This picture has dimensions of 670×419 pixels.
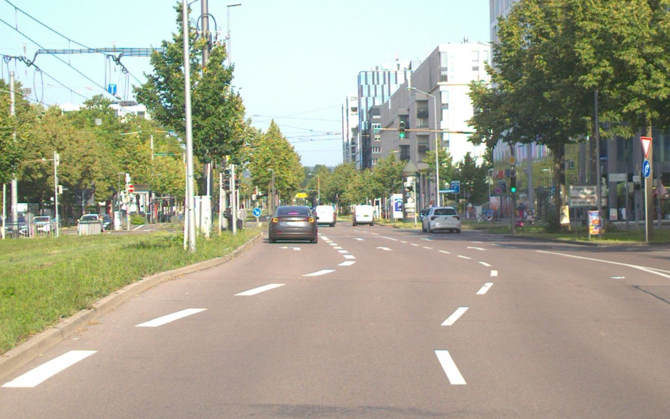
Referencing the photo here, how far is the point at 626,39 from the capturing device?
193 ft

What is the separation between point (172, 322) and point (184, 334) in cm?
147

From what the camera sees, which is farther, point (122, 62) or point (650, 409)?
point (122, 62)

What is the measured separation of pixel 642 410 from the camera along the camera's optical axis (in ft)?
38.5

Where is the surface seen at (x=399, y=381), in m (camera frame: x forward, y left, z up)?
(13.62, -0.52, -1.37)

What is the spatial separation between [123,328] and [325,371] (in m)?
4.82

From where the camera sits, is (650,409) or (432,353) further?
(432,353)

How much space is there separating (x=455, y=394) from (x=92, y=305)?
8.46 metres

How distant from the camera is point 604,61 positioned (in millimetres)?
57481

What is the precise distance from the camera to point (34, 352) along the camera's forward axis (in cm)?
1471

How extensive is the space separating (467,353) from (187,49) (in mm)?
29537

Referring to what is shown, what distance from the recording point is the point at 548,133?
7944cm

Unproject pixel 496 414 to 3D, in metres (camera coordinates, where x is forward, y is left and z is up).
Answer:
(11.69, -1.12, -1.41)

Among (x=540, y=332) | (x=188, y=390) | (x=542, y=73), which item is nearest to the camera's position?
(x=188, y=390)

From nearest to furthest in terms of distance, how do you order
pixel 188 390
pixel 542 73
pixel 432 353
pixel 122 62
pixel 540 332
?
pixel 188 390 < pixel 432 353 < pixel 540 332 < pixel 122 62 < pixel 542 73

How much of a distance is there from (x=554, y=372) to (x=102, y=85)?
49.5 m

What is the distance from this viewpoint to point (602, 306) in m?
22.3

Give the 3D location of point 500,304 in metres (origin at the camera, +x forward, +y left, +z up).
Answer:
(22.57, -2.21, -1.27)

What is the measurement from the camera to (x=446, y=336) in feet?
58.2

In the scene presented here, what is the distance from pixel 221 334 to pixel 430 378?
4.63 metres

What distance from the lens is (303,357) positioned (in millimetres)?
15648

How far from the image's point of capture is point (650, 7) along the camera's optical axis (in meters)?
55.5

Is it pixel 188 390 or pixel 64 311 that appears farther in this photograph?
pixel 64 311
